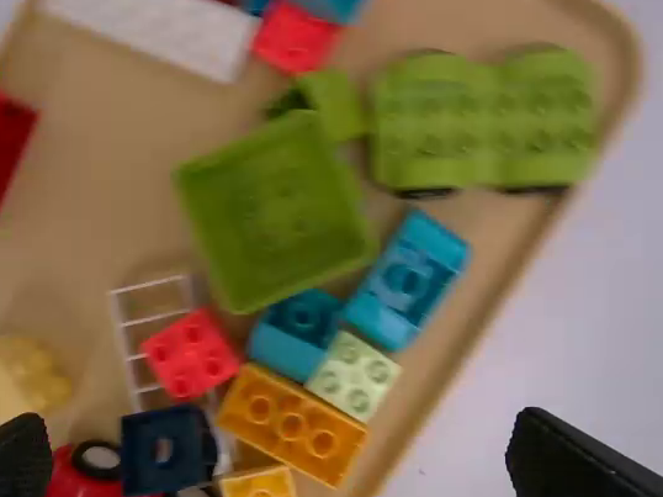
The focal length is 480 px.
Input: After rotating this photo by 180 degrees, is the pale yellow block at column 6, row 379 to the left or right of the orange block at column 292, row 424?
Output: right
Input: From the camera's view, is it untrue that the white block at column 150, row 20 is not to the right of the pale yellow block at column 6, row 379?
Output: yes
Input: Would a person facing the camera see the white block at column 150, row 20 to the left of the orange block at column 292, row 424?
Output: no
